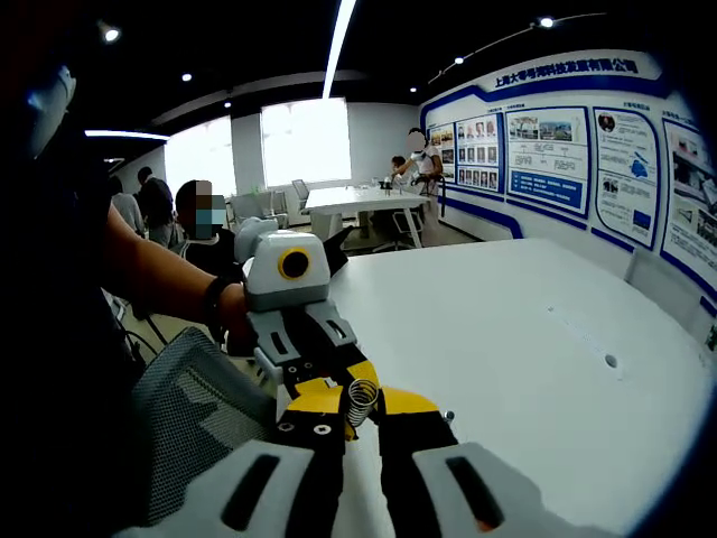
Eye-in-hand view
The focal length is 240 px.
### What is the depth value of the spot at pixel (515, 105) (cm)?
approximately 175.4 cm

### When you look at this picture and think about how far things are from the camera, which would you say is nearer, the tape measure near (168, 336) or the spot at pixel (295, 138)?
tape measure not visible

